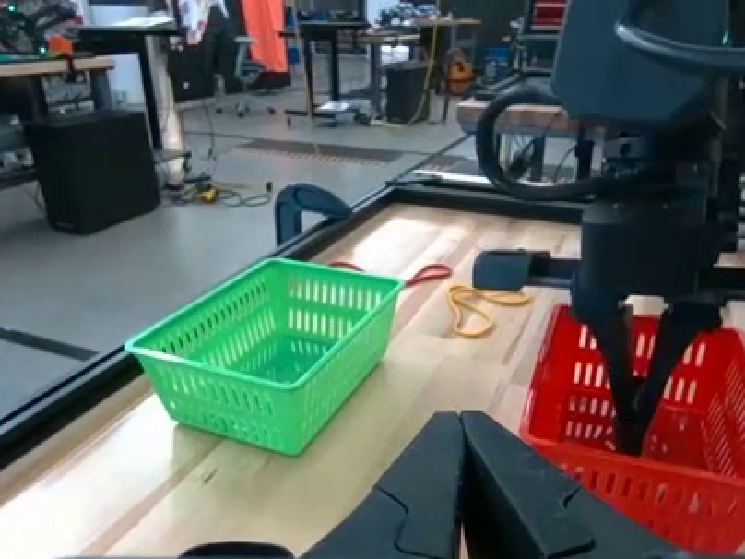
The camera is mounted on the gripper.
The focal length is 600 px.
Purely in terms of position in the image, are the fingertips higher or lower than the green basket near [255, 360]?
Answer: In the image, the fingertips appear lower than the green basket near [255, 360].
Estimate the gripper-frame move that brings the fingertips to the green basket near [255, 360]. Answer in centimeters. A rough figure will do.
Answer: Move the gripper 12 cm left, 11 cm down and 30 cm forward.
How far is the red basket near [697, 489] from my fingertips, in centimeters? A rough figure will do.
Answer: Distance is 18 cm.
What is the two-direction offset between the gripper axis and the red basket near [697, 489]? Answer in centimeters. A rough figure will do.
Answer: The sideways and vertical offset from the gripper's axis to the red basket near [697, 489] is 11 cm right and 9 cm down.
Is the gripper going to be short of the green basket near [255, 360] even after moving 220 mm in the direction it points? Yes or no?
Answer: yes
